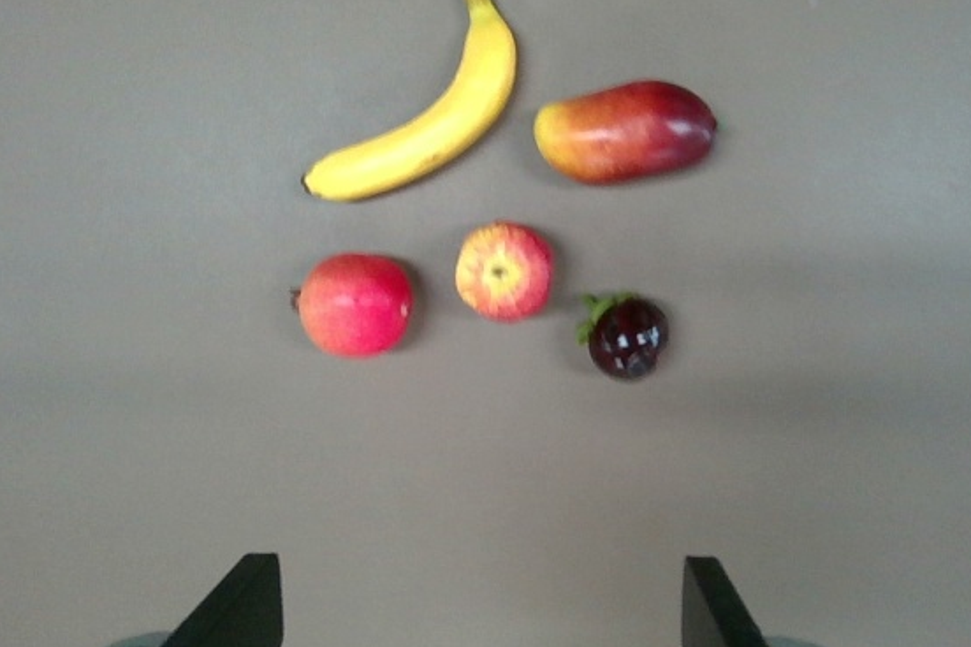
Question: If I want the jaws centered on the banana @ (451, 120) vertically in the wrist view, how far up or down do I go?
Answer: up: 182 mm

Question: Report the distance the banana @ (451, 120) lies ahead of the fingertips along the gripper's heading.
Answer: 320 mm

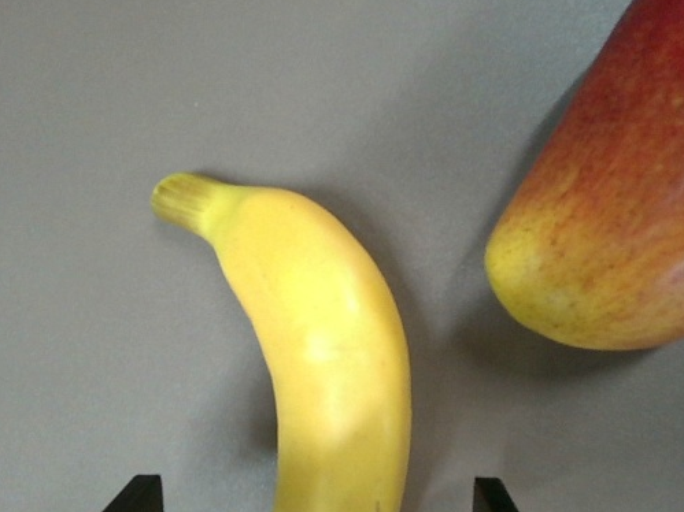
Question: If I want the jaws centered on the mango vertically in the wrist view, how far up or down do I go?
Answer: up: 92 mm

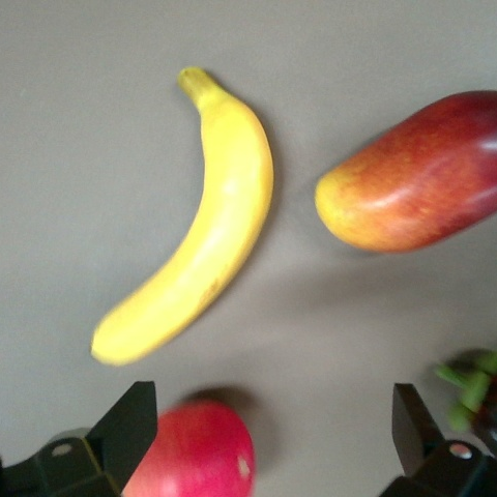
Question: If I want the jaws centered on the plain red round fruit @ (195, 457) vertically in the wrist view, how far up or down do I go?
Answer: down: 57 mm

